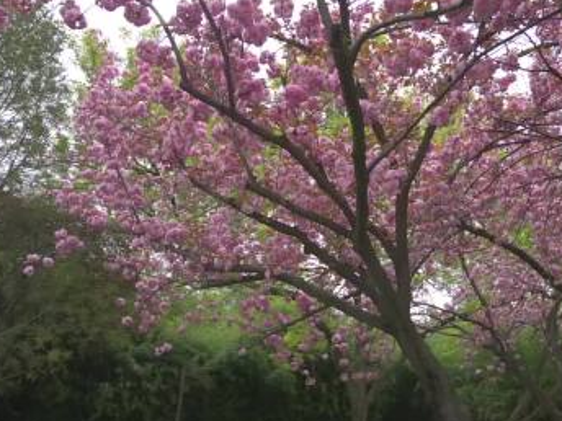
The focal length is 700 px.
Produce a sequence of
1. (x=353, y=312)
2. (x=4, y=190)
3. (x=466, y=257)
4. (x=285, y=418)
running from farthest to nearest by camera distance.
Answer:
(x=285, y=418)
(x=4, y=190)
(x=466, y=257)
(x=353, y=312)

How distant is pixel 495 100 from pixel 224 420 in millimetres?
15483

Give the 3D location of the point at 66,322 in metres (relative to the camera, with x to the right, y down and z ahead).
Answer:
(-3.43, 1.82, 11.86)

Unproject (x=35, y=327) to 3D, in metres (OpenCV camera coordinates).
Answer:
(-3.75, 1.81, 11.39)

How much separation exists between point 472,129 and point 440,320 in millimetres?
2798

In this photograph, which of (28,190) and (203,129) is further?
(28,190)

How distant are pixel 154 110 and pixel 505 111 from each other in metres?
3.66

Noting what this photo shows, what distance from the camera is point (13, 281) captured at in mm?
11454

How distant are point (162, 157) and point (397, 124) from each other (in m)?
1.96

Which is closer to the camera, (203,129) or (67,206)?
(203,129)

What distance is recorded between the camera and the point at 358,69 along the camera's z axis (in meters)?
5.55

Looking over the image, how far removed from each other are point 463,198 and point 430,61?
1481mm

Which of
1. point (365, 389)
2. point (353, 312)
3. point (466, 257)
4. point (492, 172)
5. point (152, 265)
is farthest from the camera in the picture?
point (365, 389)

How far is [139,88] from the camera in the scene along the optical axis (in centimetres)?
665

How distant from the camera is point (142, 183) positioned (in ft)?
23.3

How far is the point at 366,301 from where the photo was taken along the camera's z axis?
27.6 ft

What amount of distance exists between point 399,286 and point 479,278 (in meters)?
5.61

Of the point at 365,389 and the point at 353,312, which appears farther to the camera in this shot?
the point at 365,389

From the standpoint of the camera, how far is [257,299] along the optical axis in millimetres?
7329

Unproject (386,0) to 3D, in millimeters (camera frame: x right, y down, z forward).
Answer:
(659, -1308, 4310)

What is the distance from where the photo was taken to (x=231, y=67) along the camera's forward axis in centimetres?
445

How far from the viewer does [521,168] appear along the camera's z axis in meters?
6.86

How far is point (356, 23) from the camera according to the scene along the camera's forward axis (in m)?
5.64
